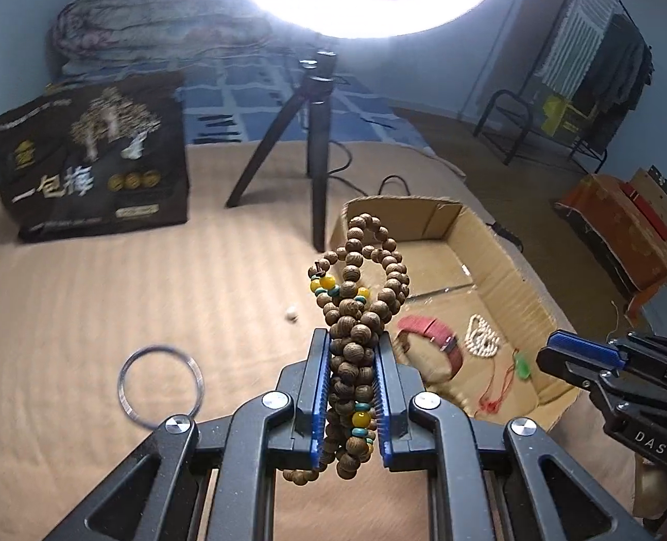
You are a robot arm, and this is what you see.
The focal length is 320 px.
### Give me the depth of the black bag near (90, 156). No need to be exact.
Looks like 23 centimeters.

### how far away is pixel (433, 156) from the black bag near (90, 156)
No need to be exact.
Roughly 57 centimeters in a straight line.

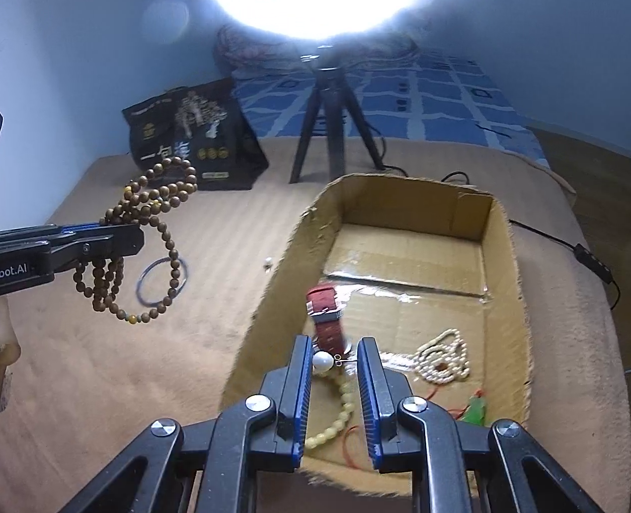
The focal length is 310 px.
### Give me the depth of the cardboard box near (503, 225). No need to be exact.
Looks like 23 centimeters.

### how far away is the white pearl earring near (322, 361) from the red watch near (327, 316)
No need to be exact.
Roughly 3 centimeters in a straight line.

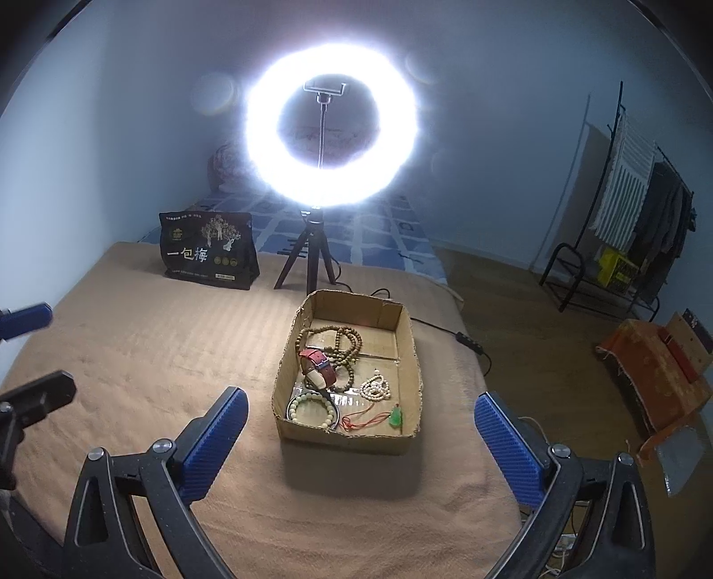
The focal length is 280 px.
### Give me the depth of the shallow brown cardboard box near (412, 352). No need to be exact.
Looks like 40 centimeters.

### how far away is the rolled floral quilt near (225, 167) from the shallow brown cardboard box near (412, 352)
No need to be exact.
Roughly 118 centimeters in a straight line.

